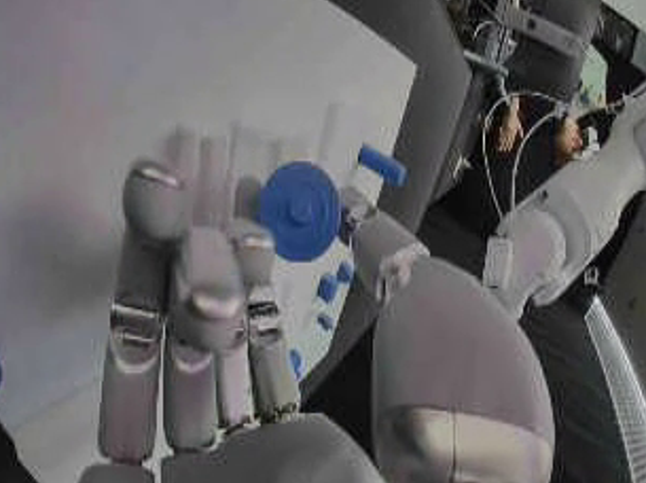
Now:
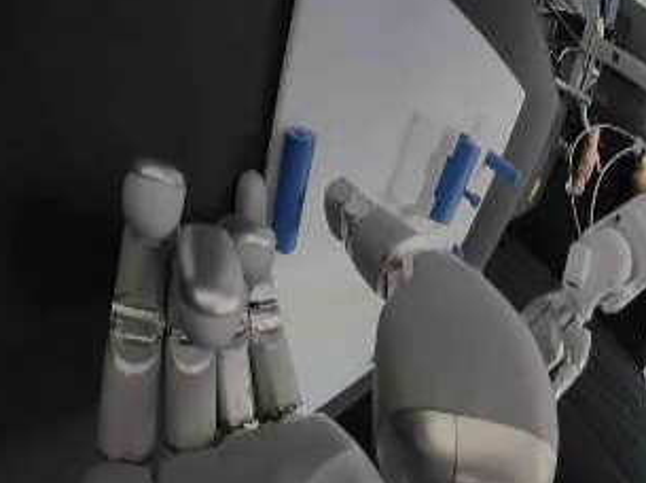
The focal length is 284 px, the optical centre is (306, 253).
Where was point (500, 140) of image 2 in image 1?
[385, 127]
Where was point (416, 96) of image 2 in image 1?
[171, 105]
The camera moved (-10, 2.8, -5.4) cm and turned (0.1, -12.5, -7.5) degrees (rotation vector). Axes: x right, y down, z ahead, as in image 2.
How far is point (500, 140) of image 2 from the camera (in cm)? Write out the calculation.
In image 1: (385, 127)
Lens distortion: too large to triangulate
Estimated depth ≈ 31.6 cm
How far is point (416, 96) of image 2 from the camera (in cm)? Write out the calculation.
In image 1: (171, 105)
Lens distortion: too large to triangulate
Estimated depth ≈ 17.3 cm
